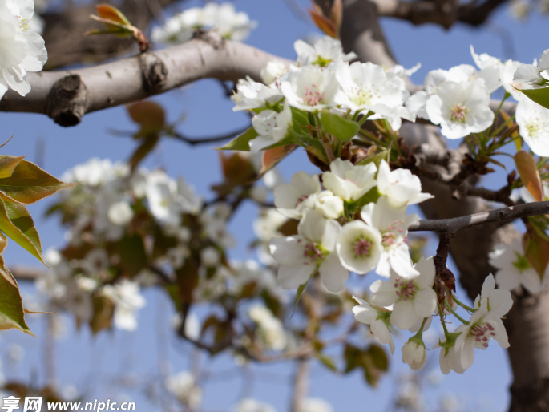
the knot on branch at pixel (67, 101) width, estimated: 2.1 cm
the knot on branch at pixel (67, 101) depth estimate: 36.0 cm
